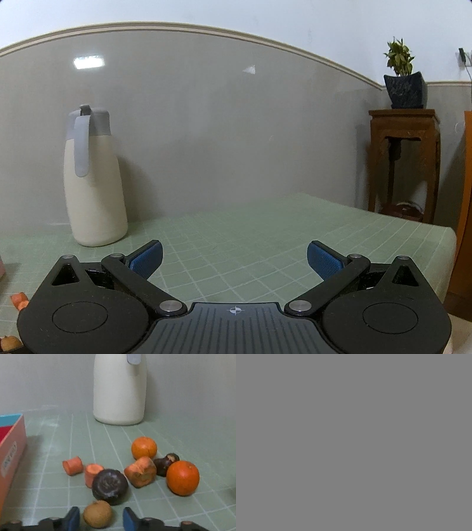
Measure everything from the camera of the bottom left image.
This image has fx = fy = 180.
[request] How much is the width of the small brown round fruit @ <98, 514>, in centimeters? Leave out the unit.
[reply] 2.6
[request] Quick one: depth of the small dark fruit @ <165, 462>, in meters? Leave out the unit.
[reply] 0.219
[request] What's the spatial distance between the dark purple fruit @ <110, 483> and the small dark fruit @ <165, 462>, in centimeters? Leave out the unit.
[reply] 8.4
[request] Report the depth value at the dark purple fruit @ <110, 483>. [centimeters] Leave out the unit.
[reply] 18.2
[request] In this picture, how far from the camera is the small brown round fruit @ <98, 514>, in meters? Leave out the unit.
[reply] 0.148
